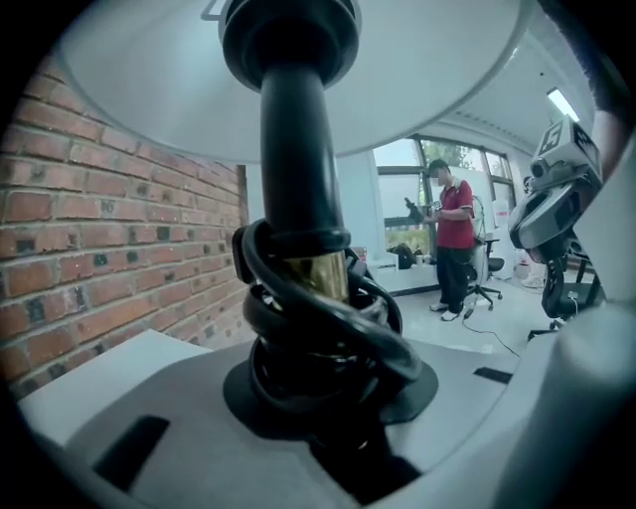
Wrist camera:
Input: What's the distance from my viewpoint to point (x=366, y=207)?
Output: approximately 1.93 m
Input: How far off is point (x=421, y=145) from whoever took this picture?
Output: approximately 2.00 m
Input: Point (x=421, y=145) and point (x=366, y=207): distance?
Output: approximately 1.72 m
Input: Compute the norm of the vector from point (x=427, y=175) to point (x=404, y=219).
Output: approximately 0.90 m
